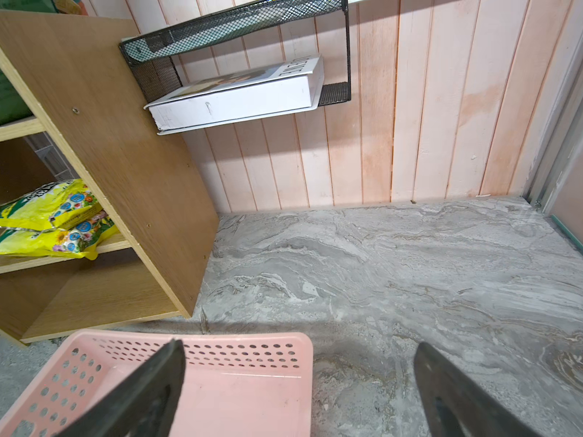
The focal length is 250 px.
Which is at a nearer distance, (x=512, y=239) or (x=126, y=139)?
(x=126, y=139)

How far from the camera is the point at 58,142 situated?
252mm

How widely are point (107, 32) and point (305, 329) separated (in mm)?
472

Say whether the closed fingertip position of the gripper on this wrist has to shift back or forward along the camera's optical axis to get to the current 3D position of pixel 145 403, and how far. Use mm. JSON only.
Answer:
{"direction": "back", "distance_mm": 23}

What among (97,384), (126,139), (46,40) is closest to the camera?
(46,40)

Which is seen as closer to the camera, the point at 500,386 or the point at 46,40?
the point at 46,40

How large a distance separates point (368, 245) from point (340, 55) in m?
0.33

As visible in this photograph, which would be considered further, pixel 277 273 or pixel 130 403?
pixel 277 273

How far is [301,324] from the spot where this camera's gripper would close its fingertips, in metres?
0.30

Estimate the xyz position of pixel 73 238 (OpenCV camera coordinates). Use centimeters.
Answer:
(-26.7, 2.3, 30.9)

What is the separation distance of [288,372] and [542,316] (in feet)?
1.13

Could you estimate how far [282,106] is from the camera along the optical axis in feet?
1.12

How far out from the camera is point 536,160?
45.4 cm

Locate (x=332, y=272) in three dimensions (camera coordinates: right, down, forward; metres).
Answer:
(0.076, 0.091, 0.444)

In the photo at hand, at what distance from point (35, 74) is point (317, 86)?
0.31 m

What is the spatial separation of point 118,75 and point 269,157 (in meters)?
0.29

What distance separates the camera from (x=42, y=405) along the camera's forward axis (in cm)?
30.2

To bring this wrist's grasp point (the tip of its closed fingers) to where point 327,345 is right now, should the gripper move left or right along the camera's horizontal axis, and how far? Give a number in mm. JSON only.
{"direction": "right", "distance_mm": 48}

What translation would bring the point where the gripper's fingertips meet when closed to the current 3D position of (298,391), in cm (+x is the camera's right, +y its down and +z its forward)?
(0.6, 15.3, 21.4)

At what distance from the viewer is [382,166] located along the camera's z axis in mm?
521

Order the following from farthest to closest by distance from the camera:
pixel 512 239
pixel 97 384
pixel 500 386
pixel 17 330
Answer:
pixel 17 330
pixel 512 239
pixel 97 384
pixel 500 386

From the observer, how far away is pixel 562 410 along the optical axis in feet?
0.81

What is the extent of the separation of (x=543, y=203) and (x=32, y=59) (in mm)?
768

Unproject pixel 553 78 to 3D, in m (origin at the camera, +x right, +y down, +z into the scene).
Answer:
(0.437, -0.217, 0.390)

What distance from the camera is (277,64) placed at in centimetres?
42.9

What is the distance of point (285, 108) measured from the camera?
0.34 metres

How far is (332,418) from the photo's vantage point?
0.932 ft
